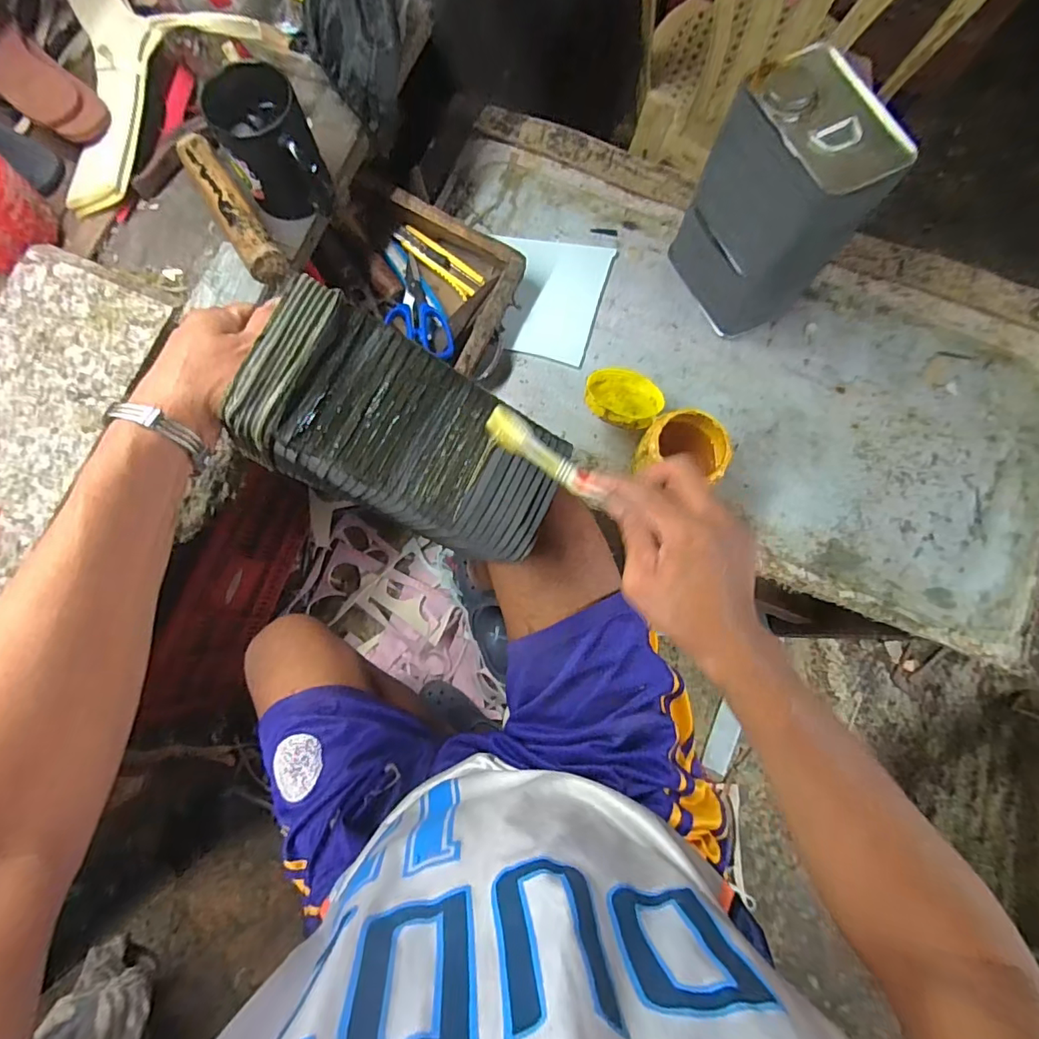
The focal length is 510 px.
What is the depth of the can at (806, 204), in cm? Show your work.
Edge pixels: (866, 83), (685, 286)
Actual span ≈ 31.2 cm
Apparent span = √((866 − 685)² + (286 − 83)²) = 272 px
Depth = focal length × actual span ÷ apparent span = 510 × 31.2 ÷ 272 = 58.5 cm
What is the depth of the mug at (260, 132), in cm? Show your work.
Edge pixels: (231, 64), (302, 220)
Actual span ≈ 16.3 cm
Apparent span = √((302 − 231)² + (220 − 64)²) = 171 px
Depth = focal length × actual span ÷ apparent span = 510 × 16.3 ÷ 171 = 48.6 cm
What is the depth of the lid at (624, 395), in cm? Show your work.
Edge pixels: (583, 399), (665, 399)
Actual span ≈ 9.5 cm
Apparent span = 665 − 583 = 82 px
Depth = focal length × actual span ÷ apparent span = 510 × 9.5 ÷ 82 = 59.1 cm
